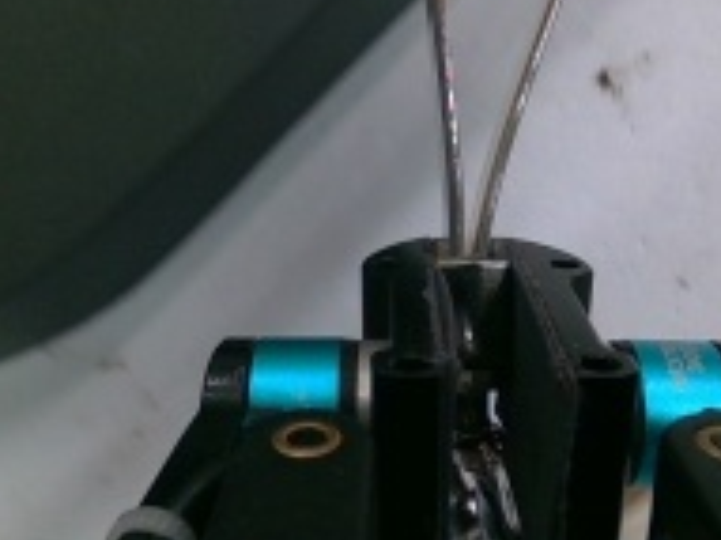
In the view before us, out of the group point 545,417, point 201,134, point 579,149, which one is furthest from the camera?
point 579,149

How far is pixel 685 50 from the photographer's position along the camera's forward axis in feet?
0.545

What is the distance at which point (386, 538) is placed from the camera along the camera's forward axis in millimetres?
84

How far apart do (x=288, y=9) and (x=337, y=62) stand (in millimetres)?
19

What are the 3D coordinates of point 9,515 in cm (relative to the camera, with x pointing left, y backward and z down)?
(6.7, -15.7, 4.7)

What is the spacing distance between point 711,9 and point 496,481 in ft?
0.382

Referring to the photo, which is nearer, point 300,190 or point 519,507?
point 519,507

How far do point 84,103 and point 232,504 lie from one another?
130 millimetres

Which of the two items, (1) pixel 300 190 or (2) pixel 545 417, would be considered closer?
(2) pixel 545 417

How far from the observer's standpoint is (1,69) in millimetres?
176

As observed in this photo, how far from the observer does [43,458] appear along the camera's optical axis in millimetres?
159

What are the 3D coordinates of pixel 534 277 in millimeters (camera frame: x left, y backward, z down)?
(-22, -104, 1)

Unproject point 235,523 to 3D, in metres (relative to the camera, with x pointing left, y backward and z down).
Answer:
(0.009, -0.062, 0.019)

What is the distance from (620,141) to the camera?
6.41 inches

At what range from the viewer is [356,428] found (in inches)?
2.89

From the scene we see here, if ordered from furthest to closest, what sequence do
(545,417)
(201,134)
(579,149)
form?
(579,149) → (201,134) → (545,417)

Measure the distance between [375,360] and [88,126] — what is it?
4.37 inches

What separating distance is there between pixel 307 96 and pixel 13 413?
0.085 m

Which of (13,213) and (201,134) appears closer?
(201,134)

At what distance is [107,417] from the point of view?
16.0cm

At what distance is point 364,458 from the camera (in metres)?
0.069

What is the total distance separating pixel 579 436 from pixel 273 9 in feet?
0.408

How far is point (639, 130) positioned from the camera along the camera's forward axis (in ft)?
0.534
